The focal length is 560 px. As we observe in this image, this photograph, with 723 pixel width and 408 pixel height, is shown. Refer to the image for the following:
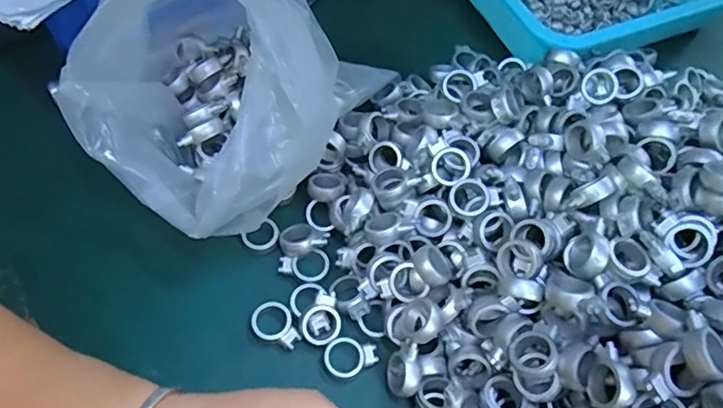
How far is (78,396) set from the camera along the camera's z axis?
251mm

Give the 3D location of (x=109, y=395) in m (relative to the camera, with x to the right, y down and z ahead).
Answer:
(-0.114, 0.086, 0.253)

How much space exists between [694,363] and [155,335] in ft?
1.040

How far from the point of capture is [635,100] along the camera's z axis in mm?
408

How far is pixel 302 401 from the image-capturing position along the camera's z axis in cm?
26.3

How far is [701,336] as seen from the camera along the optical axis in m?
0.278

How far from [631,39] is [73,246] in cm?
45.2

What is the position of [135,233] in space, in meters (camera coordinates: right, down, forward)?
(-0.158, 0.020, 0.393)

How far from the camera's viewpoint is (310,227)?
397mm

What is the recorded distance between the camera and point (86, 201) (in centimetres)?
40.5

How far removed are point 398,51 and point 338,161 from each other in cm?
15.8

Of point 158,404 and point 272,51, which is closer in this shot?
point 158,404

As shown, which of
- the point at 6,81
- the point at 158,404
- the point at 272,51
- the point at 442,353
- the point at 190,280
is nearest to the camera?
the point at 158,404

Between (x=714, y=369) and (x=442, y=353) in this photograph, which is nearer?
(x=714, y=369)

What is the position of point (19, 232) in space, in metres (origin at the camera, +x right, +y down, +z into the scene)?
(-0.241, 0.020, 0.396)

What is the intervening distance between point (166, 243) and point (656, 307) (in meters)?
0.308

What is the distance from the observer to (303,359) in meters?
0.359

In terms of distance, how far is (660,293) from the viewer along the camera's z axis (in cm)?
31.8

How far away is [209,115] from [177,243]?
9.1 centimetres

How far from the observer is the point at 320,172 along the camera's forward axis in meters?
0.413

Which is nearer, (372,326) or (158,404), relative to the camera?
(158,404)

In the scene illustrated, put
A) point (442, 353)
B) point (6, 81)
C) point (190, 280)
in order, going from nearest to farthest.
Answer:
point (442, 353)
point (190, 280)
point (6, 81)

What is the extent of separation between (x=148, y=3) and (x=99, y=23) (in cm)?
3.9
